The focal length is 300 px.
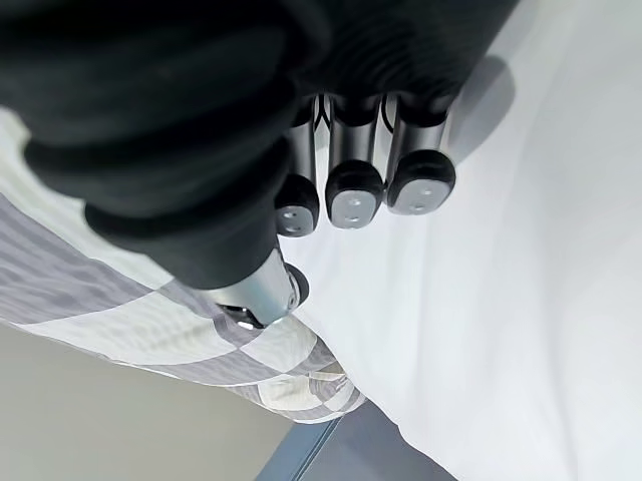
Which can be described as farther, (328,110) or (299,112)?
(328,110)

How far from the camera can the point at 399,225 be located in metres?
0.201

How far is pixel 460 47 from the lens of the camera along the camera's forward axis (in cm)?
6.9

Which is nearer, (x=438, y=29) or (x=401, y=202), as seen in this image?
(x=438, y=29)

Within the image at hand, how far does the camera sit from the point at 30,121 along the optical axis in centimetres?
4.6

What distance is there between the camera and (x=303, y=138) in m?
0.102

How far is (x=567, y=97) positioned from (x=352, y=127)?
0.263 ft

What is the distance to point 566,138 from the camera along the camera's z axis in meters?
0.116

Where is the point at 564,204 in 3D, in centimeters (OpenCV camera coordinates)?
(10.8, -2.0, 13.0)

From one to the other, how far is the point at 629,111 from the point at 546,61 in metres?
0.032

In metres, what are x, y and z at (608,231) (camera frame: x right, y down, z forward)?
(0.122, -0.008, 0.124)

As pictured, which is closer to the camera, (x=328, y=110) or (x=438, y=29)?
(x=438, y=29)

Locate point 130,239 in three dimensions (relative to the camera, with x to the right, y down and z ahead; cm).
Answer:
(-3.9, -0.3, 6.4)

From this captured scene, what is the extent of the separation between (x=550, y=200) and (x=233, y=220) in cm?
14.0

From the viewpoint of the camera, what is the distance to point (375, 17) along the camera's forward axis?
0.182ft

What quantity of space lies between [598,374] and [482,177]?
12.7 cm

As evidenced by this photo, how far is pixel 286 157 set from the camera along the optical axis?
68 millimetres

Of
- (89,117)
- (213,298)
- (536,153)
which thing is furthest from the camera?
(536,153)

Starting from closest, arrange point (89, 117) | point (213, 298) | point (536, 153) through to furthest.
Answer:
point (89, 117)
point (213, 298)
point (536, 153)

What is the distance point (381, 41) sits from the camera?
2.44 inches

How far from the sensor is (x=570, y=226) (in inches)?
5.22

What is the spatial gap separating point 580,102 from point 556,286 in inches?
3.49

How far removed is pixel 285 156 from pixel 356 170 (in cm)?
4.4
